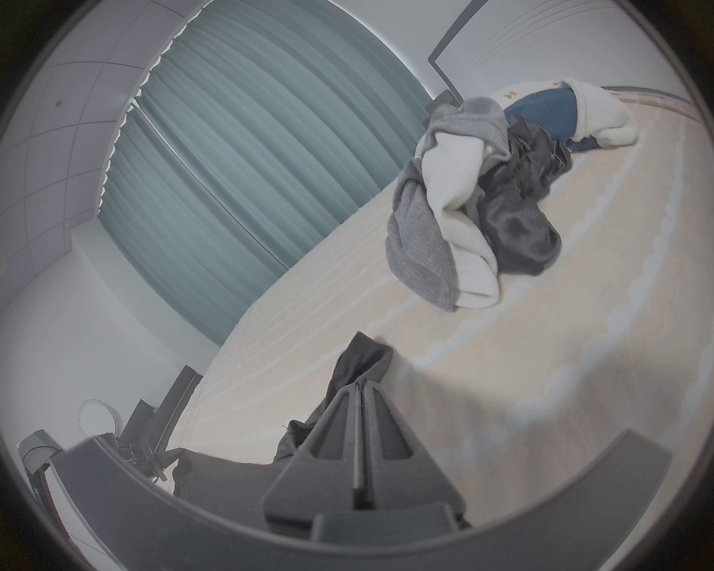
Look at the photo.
The estimated depth of the spot at pixel column 243, row 157 from the camera is 45.5 inches.
Measured from the camera, the spot at pixel column 483, row 415 is 3.6 inches away.
The depth of the spot at pixel column 339, row 236 is 33.3 inches.
Measured in 3D, the distance from the spot at pixel column 243, row 157 to the spot at pixel column 513, row 381 is 69.4 inches.
From the viewpoint of this photo, the spot at pixel column 451, row 220 is 5.5 inches away.
Measured from the camera, the spot at pixel column 441, row 383 is 5.0 inches away.
Comparing how far the spot at pixel column 459, row 344 and the spot at pixel column 513, row 381 are from the camera, the farther is the spot at pixel column 459, row 344.
